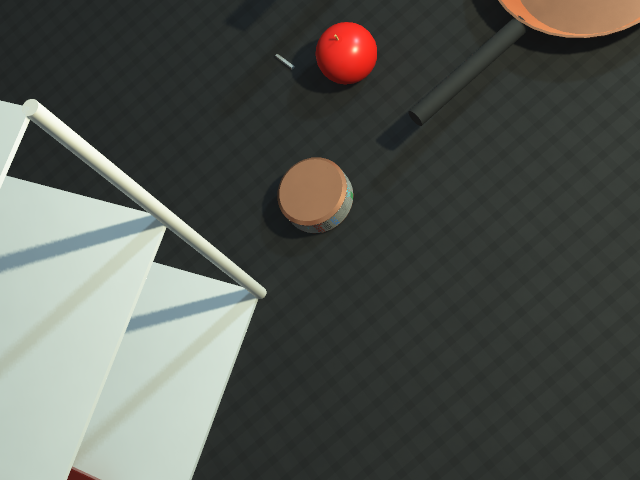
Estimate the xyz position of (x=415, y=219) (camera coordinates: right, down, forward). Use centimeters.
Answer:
(10.9, -2.3, 132.6)

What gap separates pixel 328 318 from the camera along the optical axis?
131.9cm

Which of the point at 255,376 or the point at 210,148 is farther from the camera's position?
the point at 210,148

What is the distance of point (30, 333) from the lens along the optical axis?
3.720ft

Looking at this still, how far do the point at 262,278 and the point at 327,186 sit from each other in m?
0.134

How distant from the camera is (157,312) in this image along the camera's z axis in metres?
1.384

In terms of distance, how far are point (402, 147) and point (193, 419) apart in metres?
0.398

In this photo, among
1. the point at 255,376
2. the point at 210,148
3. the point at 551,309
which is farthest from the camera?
the point at 210,148

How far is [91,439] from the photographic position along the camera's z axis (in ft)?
4.448

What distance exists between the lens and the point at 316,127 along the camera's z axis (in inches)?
55.39

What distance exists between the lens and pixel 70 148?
0.960 meters

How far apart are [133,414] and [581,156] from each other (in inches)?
23.27

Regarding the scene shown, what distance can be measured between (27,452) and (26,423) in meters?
0.028

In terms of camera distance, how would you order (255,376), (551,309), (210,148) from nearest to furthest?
(551,309), (255,376), (210,148)

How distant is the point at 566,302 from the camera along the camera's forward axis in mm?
1239

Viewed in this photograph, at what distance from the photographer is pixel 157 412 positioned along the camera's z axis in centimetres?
134.1

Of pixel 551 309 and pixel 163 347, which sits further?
pixel 163 347

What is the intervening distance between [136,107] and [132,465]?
0.464 meters

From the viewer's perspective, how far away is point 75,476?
130.2 cm

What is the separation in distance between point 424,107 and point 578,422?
379mm

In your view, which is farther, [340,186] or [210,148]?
[210,148]

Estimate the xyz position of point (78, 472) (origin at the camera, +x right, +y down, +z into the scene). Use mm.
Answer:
(-272, 262, 1303)

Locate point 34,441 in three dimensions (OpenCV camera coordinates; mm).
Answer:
(-269, 190, 1093)
